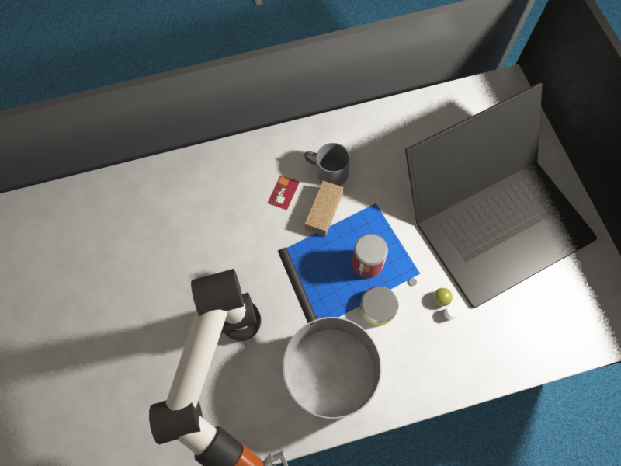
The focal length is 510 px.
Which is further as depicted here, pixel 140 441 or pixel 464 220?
pixel 464 220

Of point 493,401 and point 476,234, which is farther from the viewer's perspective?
point 493,401

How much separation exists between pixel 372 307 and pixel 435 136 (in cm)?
40.3

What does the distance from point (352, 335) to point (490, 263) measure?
37.0 cm

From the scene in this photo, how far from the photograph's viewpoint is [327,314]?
3.868 feet

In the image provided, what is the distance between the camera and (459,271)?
1.199 meters

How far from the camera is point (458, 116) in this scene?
4.491 feet

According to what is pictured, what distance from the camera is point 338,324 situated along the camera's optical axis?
1108 mm

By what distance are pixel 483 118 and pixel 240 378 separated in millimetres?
793

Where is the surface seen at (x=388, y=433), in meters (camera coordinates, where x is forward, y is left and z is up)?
(1.779, -0.272, -0.700)

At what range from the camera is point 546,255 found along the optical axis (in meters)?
1.208

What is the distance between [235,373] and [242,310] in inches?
7.66

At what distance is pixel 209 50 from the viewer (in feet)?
7.907

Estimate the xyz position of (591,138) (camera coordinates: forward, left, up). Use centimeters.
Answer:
(120.9, -66.5, 22.4)

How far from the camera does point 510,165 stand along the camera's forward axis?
1263 mm

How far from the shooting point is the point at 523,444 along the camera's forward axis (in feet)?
5.757

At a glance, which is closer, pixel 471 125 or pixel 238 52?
pixel 471 125
